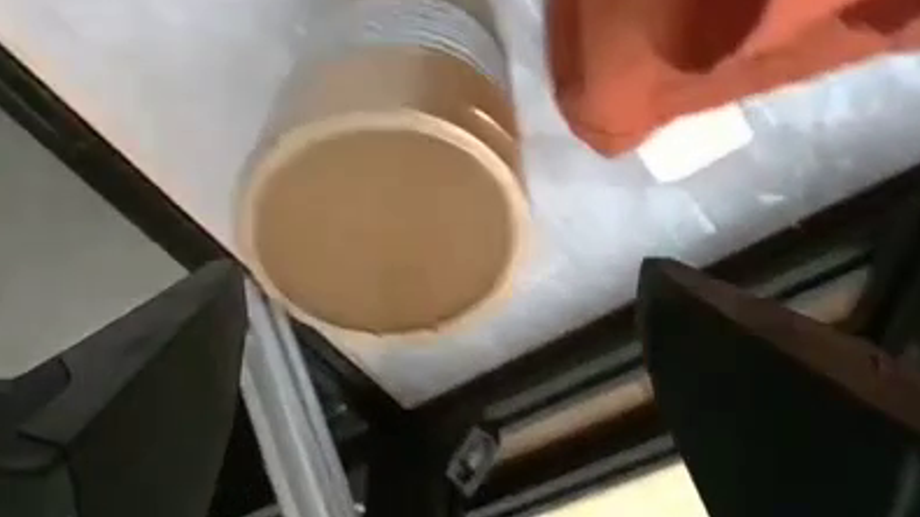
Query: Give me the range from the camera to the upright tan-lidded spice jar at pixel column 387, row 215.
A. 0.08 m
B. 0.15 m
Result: B
